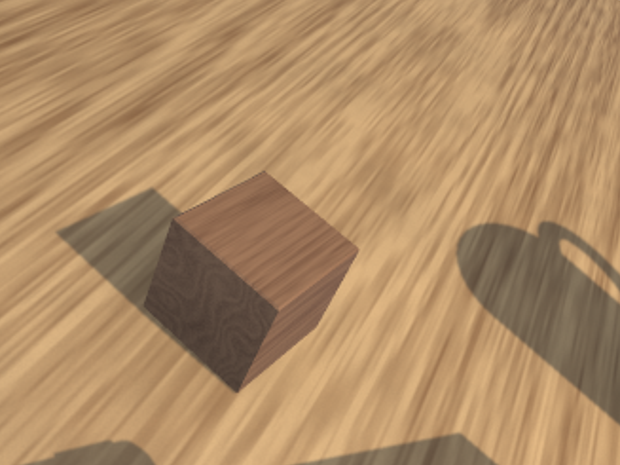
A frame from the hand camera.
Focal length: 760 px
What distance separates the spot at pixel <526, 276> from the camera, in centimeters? 36.1 centimeters
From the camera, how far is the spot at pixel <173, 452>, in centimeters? 23.8 centimeters
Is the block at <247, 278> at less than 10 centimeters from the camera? No
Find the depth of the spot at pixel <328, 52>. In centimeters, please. 44.9 centimeters
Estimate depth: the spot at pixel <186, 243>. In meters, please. 0.244 meters
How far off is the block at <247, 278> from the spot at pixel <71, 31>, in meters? 0.200 meters
